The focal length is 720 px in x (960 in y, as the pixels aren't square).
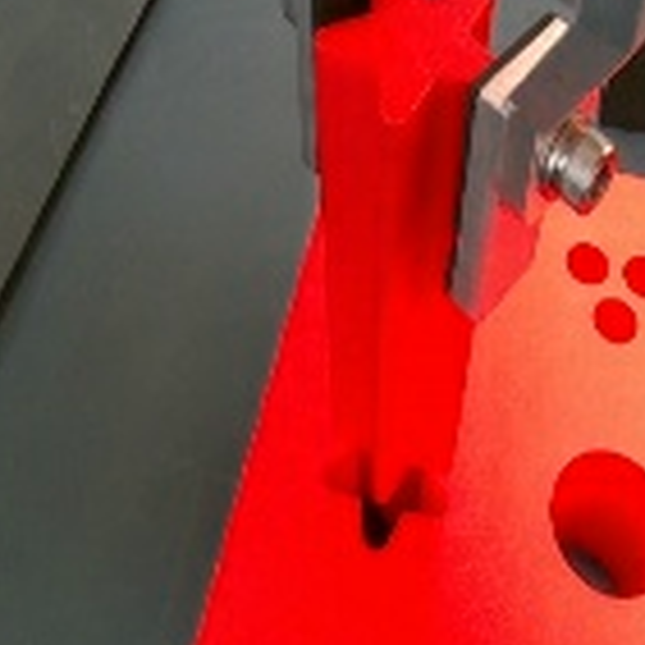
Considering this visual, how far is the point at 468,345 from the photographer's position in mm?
161

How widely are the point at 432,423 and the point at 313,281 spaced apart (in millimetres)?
85

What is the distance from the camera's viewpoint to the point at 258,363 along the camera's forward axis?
0.296m

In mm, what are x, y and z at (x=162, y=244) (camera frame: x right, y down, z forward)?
(-72, -26, 331)

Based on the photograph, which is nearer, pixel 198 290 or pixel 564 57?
pixel 564 57

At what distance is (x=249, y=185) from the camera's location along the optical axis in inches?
13.67

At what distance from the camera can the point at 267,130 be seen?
36.6 cm

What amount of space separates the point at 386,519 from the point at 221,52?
9.85 inches

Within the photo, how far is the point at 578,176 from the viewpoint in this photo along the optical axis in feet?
0.346

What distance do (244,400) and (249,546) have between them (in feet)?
0.291

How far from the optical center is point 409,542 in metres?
0.202

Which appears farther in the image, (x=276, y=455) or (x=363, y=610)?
(x=276, y=455)

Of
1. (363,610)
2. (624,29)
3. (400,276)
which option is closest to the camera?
(624,29)

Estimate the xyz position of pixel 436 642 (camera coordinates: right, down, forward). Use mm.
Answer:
(31, 64, 188)

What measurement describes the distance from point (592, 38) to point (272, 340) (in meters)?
0.208

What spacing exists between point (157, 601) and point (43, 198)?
0.165 metres

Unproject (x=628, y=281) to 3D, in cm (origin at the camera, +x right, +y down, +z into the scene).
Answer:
(11.1, -1.1, 25.3)

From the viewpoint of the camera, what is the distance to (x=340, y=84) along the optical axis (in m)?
0.124

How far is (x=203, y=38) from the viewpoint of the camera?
0.407 meters

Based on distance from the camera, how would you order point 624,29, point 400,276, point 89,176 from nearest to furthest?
point 624,29 → point 400,276 → point 89,176

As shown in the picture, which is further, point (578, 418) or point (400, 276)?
point (578, 418)

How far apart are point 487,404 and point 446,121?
0.377 ft

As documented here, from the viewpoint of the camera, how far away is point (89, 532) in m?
0.263
